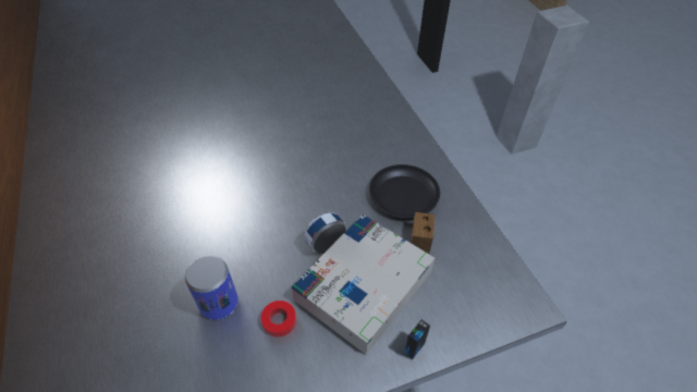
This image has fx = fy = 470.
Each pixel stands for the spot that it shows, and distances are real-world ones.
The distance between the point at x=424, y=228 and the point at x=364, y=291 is 19.3 cm.
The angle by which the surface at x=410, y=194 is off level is 0°.
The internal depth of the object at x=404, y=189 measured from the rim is 1.7 cm.
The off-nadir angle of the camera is 41°.
